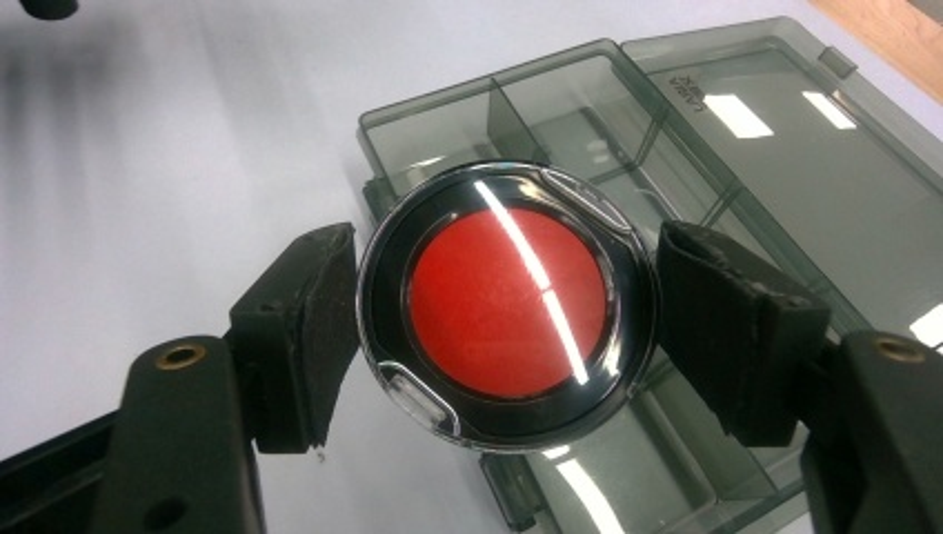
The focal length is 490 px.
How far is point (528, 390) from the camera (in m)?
0.08
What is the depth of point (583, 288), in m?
0.09
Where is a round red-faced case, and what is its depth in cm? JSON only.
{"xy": [505, 303], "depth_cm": 8.6}
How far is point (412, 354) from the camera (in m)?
0.09
